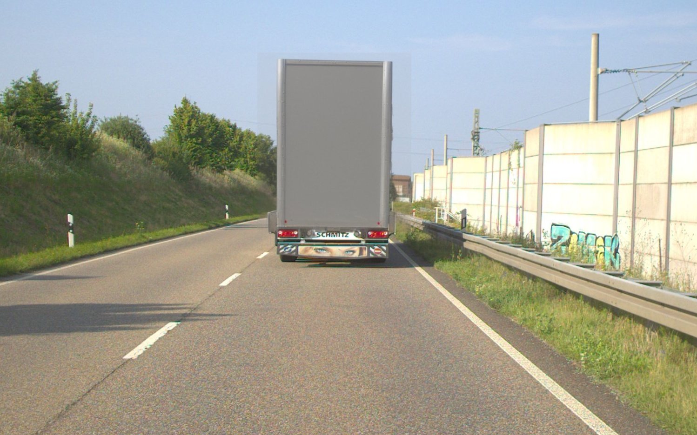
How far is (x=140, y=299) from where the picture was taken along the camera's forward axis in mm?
22893

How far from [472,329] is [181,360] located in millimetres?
4615

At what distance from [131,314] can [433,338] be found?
456 cm

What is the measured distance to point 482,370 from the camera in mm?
14063

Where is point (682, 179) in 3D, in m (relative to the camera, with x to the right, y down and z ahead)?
(9.11, -1.03, 43.53)

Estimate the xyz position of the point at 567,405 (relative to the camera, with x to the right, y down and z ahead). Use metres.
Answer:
(1.62, 1.38, 11.76)

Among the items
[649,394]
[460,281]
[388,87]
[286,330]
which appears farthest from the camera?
[388,87]

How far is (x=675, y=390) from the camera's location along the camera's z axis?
11839 mm

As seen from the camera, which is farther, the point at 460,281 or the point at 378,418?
the point at 460,281

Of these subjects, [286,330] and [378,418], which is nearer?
[378,418]

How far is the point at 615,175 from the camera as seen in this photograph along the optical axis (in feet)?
171

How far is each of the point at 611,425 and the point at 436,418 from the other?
1195mm

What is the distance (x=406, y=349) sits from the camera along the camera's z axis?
15.8 m

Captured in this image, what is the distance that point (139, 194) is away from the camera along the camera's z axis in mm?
79737

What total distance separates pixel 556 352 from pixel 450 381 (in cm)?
275

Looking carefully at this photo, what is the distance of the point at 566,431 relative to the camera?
10501 mm

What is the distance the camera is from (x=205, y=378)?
13.2 metres

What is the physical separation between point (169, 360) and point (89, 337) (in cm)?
240

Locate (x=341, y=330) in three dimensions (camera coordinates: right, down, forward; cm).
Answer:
(-8, 127, 1799)

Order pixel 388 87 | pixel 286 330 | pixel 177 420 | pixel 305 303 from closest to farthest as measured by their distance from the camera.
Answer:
pixel 177 420, pixel 286 330, pixel 305 303, pixel 388 87

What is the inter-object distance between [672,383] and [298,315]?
835 centimetres

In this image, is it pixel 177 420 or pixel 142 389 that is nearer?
pixel 177 420

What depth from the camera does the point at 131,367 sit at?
45.9ft
